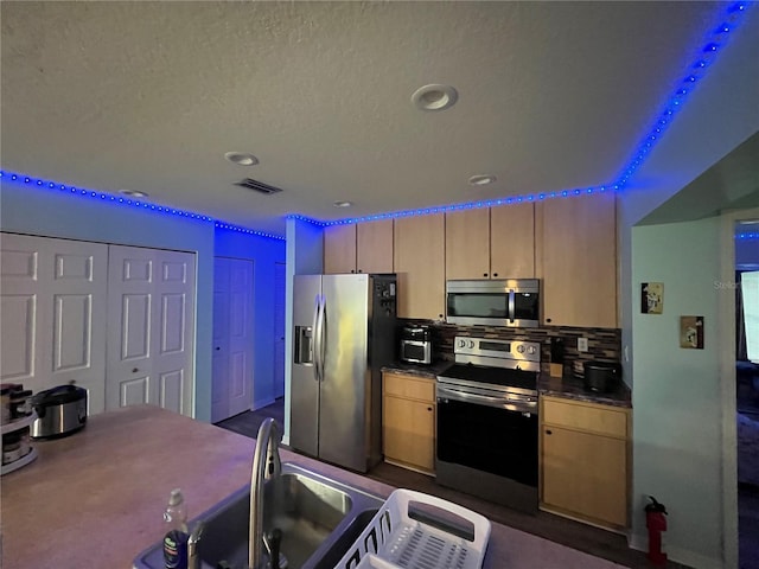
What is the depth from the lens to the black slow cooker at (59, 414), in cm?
144.0
